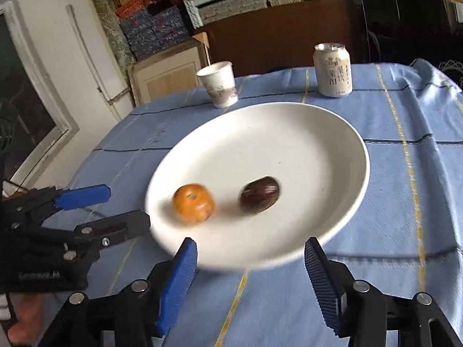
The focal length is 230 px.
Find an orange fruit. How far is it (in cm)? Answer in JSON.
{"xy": [193, 205], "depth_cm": 22.3}
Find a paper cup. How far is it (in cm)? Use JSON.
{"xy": [216, 76], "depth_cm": 40.0}
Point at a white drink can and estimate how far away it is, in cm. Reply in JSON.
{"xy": [331, 56], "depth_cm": 31.2}
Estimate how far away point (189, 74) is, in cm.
121.4
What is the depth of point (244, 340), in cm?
15.3
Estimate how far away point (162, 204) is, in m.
0.253
